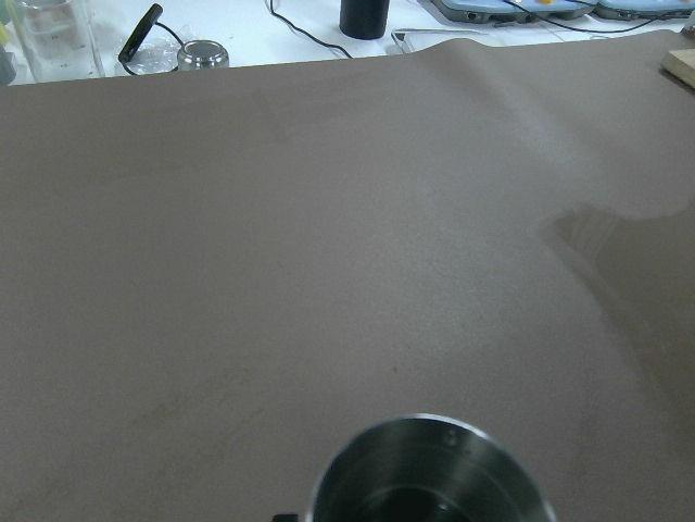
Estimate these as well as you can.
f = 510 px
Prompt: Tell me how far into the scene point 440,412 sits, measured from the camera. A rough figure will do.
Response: 24cm

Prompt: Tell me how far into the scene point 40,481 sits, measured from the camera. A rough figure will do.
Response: 20cm

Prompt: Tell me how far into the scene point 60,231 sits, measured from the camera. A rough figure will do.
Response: 29cm

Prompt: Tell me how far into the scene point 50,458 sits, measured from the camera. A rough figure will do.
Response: 20cm

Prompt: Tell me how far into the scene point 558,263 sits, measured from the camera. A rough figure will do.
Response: 31cm

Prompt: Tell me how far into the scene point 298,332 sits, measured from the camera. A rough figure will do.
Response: 26cm

